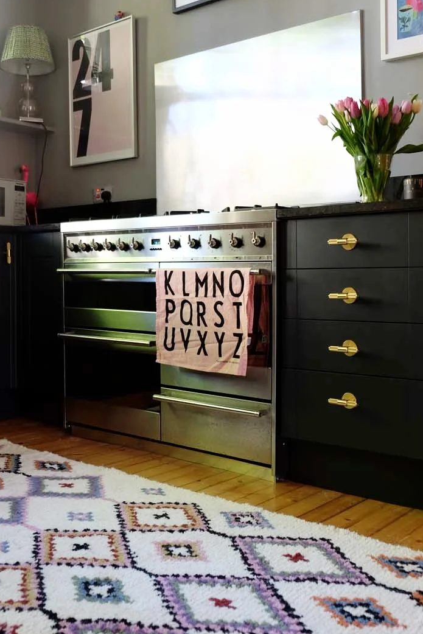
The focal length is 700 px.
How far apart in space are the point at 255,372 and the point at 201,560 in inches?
31.8

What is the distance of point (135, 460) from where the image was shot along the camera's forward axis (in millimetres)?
2625

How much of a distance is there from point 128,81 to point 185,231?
1.38 metres

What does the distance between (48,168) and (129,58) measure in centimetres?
86

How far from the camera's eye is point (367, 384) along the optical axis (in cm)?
213

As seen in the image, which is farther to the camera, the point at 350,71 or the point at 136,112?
the point at 136,112

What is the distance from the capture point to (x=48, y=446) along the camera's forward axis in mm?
2836

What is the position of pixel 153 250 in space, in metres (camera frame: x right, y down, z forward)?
(-0.22, -0.26, 2.69)

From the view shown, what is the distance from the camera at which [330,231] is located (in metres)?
2.19

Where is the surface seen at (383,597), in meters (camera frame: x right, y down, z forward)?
(0.36, 0.59, 1.51)

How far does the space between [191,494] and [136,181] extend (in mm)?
1887

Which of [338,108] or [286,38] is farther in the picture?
[286,38]

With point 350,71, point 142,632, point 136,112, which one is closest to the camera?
point 142,632

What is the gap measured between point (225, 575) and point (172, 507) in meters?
0.48

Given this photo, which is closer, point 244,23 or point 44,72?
point 244,23

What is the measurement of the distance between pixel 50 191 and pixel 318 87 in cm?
184

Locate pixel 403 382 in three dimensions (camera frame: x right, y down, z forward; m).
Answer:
(0.55, 0.19, 2.05)

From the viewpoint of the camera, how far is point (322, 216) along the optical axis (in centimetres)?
221

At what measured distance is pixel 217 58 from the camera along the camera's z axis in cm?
318

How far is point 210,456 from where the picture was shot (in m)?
2.54

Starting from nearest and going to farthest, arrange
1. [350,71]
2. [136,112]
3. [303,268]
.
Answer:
[303,268]
[350,71]
[136,112]

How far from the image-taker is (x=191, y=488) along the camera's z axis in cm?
227

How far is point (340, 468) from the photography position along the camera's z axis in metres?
2.26
